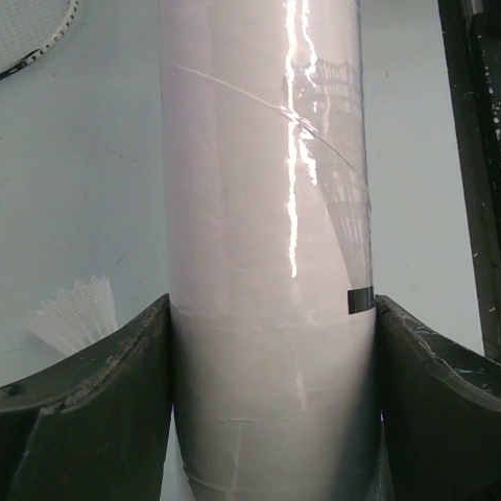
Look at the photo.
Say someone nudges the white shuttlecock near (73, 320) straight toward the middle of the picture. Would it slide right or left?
right
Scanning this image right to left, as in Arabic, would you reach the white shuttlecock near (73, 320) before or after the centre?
after
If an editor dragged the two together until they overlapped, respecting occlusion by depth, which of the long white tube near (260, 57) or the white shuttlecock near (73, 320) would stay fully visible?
the long white tube
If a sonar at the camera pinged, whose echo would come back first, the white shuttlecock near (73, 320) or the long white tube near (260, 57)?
the long white tube
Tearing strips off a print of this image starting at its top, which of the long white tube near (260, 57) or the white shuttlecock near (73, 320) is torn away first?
the long white tube
